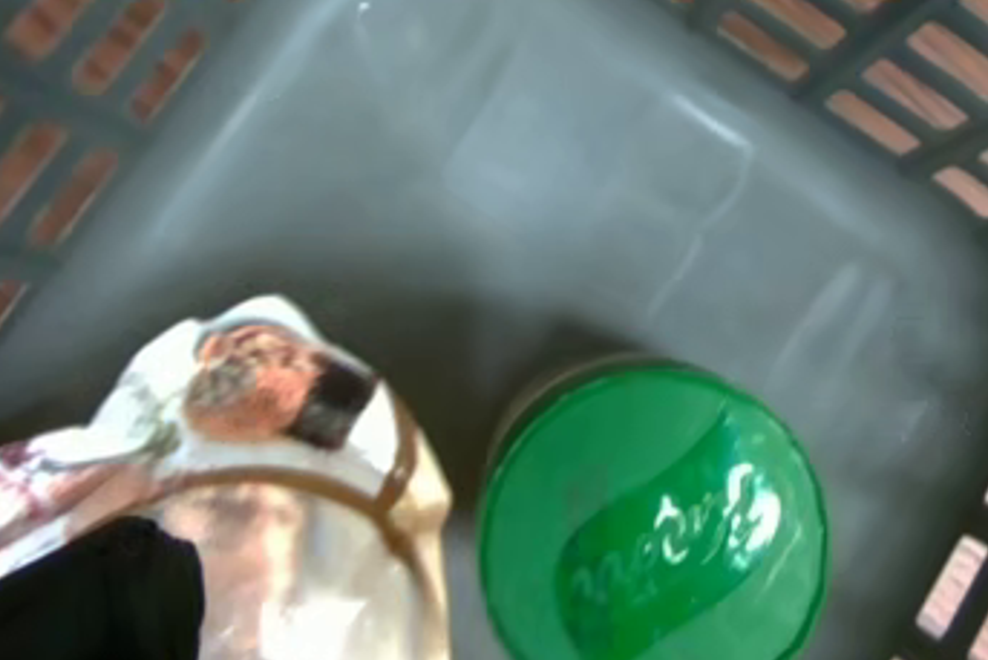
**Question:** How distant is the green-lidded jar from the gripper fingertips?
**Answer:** Roughly 7.7 centimeters

